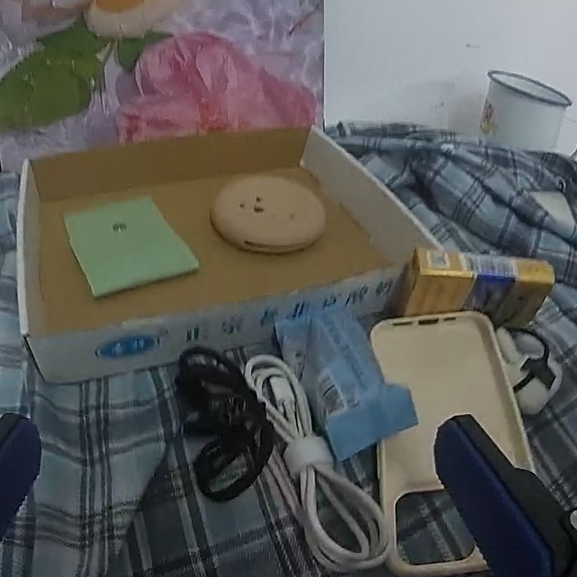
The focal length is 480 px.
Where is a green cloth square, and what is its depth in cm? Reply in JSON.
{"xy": [123, 244], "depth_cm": 30.8}
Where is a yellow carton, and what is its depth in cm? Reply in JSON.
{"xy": [508, 290], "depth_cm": 23.5}
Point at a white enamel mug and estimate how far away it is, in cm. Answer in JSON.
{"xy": [525, 114], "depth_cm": 42.3}
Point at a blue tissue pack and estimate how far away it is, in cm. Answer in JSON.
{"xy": [356, 408], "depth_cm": 19.2}
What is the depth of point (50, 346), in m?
0.210
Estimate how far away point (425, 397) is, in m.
0.222
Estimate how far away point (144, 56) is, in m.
0.369
